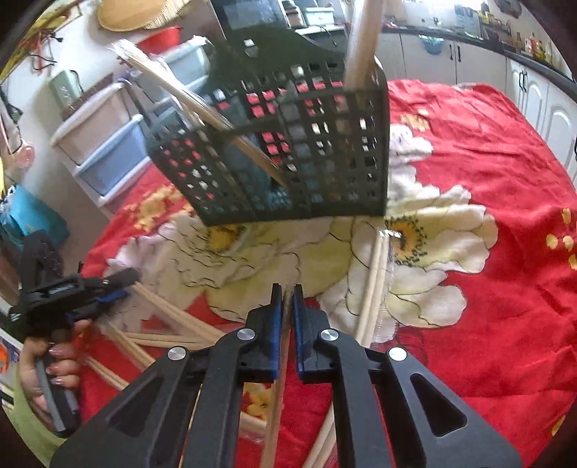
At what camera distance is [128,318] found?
174 mm

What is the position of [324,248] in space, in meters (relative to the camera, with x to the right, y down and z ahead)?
(0.027, 0.008, 0.156)

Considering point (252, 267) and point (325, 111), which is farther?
point (252, 267)

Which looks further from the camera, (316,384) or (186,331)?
(186,331)

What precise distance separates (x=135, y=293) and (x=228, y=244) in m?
0.125

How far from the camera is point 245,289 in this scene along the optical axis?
15.8 cm

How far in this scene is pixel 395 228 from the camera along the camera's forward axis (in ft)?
0.487

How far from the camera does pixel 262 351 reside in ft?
0.236

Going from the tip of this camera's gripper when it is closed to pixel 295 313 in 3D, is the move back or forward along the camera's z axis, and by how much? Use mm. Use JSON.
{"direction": "back", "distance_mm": 36}

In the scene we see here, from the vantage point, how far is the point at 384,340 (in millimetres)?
109

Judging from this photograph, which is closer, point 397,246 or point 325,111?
point 325,111

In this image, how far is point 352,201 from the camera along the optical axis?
0.158m

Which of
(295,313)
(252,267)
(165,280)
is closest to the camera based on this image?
(295,313)

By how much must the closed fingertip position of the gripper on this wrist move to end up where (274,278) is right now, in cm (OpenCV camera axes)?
(-0.9, -0.7, 2.7)

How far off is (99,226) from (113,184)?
319 mm

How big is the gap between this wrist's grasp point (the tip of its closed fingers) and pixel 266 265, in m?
0.040

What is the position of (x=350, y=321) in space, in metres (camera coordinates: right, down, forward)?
(0.039, 0.052, 0.125)

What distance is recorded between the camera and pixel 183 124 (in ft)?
0.569

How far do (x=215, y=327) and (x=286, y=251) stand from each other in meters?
0.078

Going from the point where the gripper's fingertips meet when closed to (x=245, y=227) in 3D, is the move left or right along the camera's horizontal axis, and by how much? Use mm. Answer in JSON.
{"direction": "left", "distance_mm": 36}

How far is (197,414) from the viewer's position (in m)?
0.040

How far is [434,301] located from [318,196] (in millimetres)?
110

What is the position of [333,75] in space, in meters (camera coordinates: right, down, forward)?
(0.038, -0.130, 0.140)

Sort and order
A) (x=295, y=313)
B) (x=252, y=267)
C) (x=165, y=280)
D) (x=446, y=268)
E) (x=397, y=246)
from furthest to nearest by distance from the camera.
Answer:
(x=165, y=280) → (x=252, y=267) → (x=397, y=246) → (x=446, y=268) → (x=295, y=313)

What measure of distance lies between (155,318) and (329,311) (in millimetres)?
150

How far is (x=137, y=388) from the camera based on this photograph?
0.148ft
